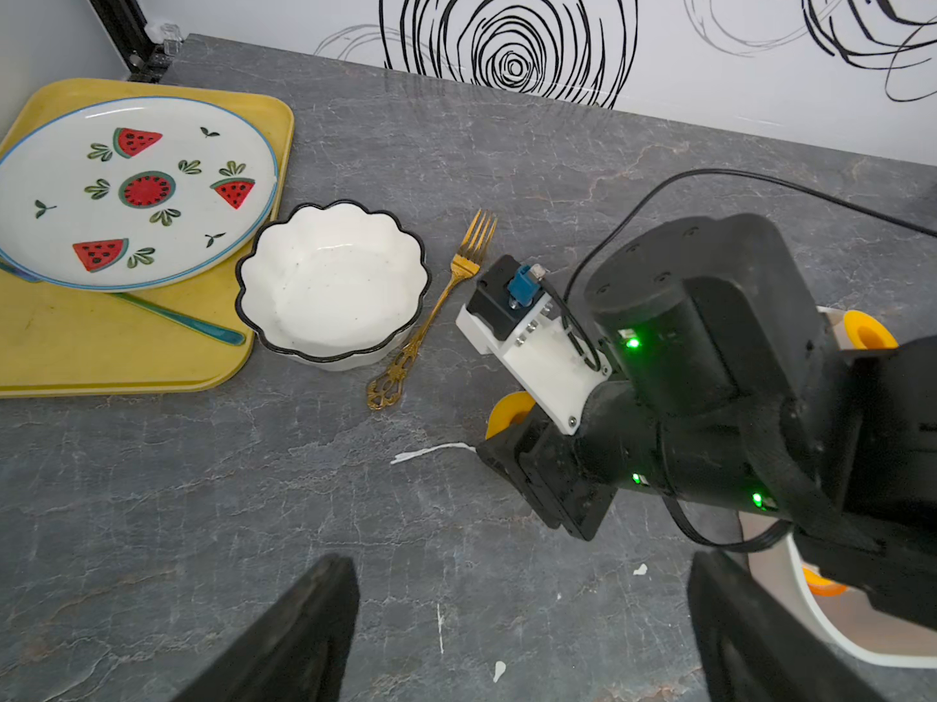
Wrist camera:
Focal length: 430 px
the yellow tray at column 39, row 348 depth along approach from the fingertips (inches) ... 8.2
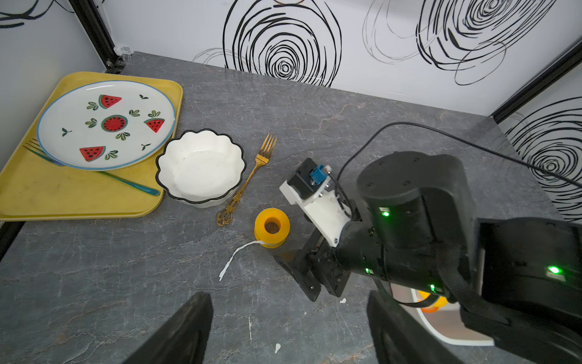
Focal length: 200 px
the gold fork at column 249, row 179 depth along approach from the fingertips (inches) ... 11.3
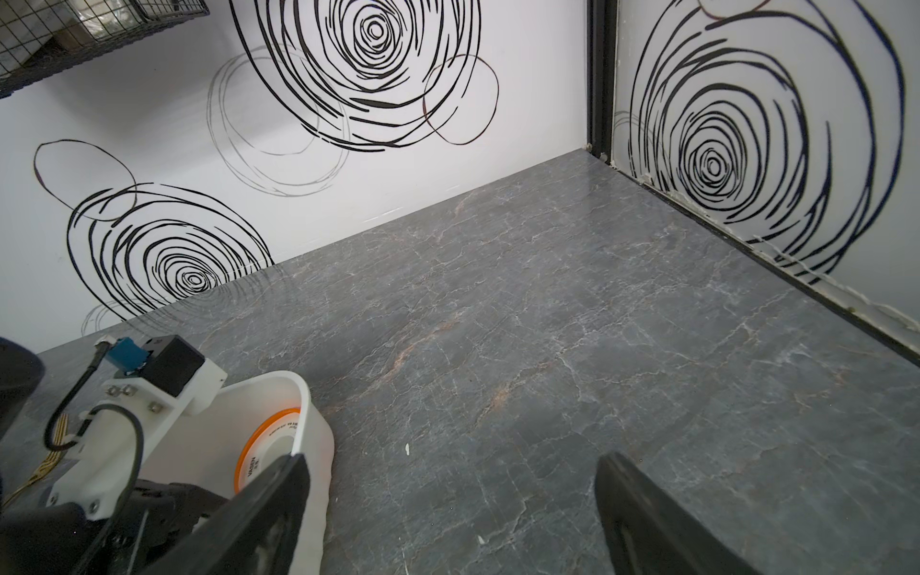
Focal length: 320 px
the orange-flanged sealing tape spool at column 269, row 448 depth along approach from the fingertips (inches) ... 4.7
